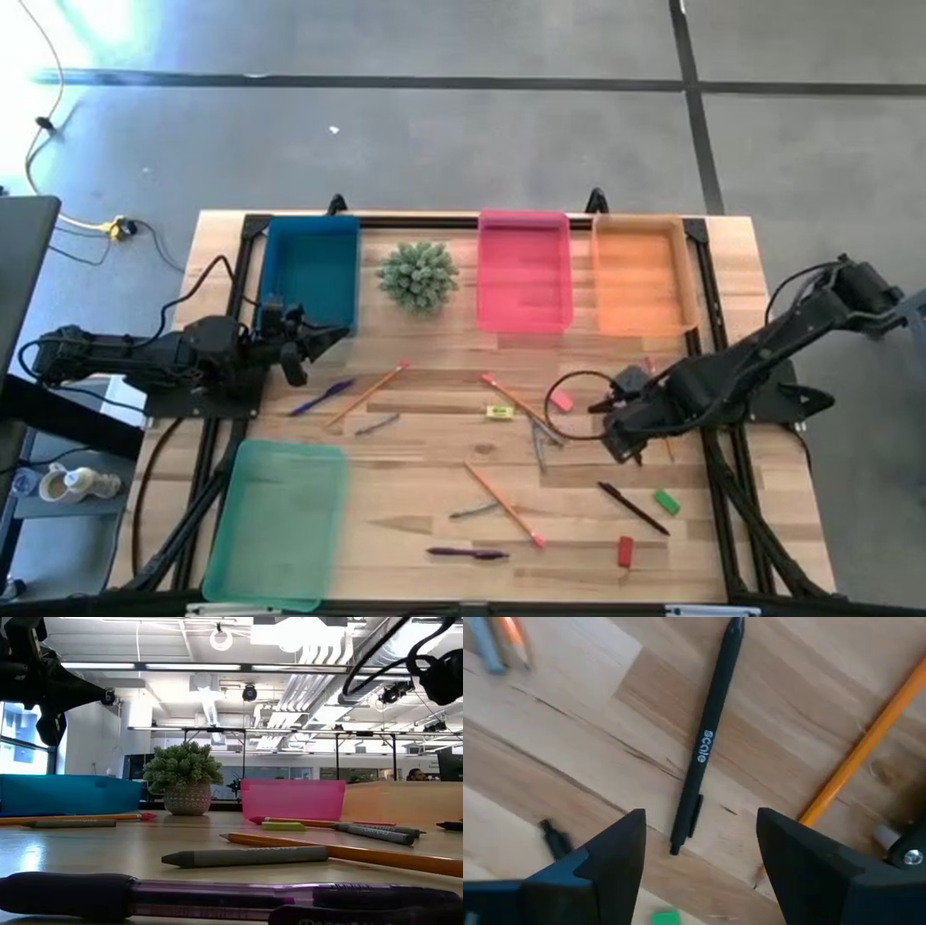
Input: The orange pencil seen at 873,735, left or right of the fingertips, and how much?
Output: right by 9.9 cm
